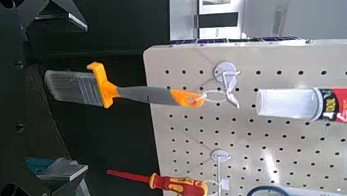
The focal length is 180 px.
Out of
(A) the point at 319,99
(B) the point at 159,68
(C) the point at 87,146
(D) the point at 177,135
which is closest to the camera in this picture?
(A) the point at 319,99

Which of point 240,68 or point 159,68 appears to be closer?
point 240,68

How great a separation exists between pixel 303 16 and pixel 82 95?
1032 mm

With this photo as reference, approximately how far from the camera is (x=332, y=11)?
0.816 m

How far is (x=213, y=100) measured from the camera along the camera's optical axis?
307mm

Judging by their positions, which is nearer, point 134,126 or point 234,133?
point 234,133

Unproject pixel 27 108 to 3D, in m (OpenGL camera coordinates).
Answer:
(-0.311, -0.017, -0.372)

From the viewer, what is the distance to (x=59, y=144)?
451 millimetres

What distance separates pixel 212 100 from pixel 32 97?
379mm

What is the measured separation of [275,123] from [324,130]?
0.247 feet

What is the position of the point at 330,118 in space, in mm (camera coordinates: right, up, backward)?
(152, -18, -172)

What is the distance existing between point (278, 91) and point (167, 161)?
0.283 metres

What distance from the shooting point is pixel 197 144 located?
357mm

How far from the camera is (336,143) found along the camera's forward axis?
294mm

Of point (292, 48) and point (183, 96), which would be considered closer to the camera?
point (183, 96)

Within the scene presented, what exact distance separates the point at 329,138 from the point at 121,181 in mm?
482

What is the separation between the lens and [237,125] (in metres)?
0.318

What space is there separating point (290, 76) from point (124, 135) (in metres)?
0.343

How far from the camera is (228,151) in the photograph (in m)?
0.348

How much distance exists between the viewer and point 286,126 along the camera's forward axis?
0.299 meters

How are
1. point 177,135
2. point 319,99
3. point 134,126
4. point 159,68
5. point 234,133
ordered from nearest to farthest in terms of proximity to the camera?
1. point 319,99
2. point 159,68
3. point 234,133
4. point 177,135
5. point 134,126

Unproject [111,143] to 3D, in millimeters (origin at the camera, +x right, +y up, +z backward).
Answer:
(-152, -105, -427)

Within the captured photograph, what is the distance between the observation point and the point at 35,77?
0.382m
